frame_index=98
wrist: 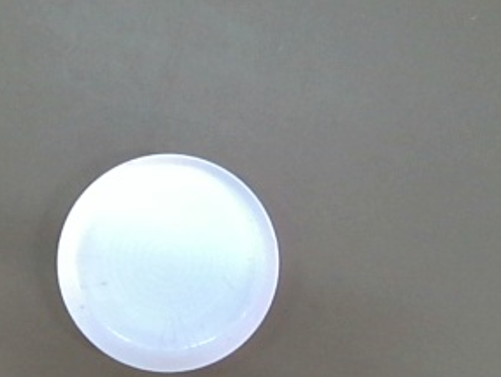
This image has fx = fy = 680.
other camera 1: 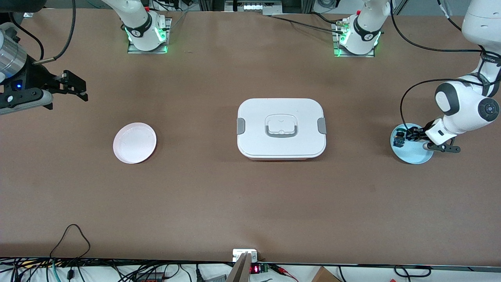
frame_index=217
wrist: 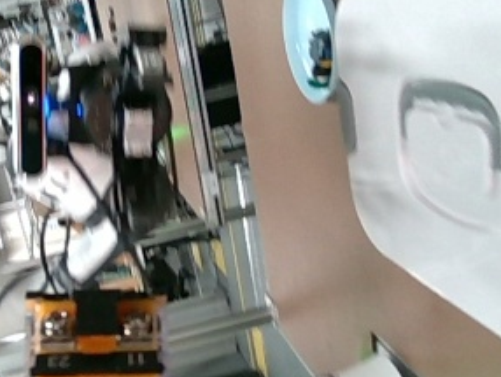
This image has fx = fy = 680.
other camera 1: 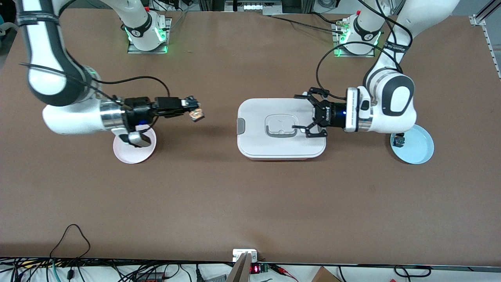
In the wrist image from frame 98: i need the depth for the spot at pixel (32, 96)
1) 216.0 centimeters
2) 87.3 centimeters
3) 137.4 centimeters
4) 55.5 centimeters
4
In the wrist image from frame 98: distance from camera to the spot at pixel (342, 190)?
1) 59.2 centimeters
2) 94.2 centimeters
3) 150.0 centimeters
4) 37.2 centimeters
1
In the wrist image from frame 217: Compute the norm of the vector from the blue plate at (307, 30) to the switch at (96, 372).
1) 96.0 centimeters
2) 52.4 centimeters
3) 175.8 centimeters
1
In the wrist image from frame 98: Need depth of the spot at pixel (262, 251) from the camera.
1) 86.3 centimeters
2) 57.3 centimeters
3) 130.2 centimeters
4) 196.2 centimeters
2
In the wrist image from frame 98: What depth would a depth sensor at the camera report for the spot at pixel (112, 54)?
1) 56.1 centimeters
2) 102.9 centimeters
1
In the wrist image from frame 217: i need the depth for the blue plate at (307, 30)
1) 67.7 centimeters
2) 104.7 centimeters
2
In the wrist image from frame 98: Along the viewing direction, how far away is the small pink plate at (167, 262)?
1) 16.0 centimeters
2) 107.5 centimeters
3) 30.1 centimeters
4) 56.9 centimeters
4
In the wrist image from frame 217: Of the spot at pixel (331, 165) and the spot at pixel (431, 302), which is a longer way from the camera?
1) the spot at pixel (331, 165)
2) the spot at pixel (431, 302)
1
